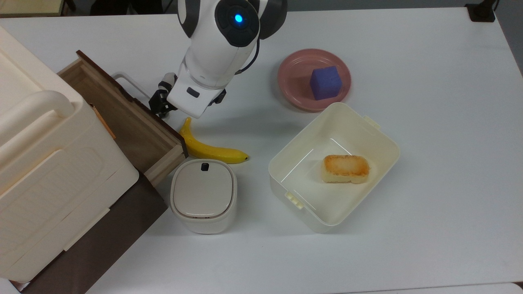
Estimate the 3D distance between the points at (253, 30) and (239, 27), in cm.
2.1
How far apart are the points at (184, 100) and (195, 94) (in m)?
0.022
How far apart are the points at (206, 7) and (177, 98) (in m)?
0.153
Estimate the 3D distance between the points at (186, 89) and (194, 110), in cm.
3.7
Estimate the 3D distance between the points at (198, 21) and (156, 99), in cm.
21.9
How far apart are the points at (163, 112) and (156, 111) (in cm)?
1.8
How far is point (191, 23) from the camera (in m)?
0.552
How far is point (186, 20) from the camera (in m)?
0.554
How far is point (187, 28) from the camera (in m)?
0.566
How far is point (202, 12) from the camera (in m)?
0.532
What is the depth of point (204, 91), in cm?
61.1
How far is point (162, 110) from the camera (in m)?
0.737
